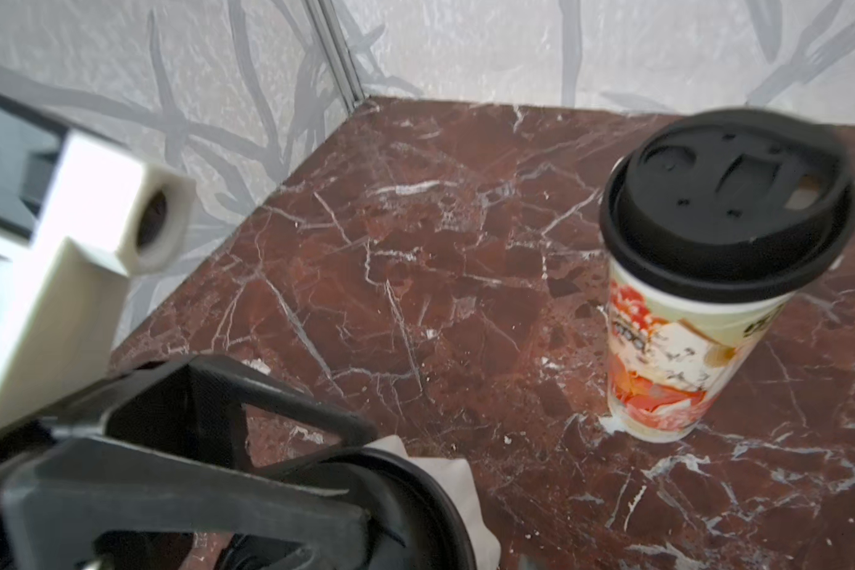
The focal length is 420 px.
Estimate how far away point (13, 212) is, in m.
0.107
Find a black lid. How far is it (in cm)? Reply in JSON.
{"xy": [730, 211], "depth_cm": 15.6}
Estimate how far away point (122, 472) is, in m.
0.101
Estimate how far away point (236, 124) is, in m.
0.628
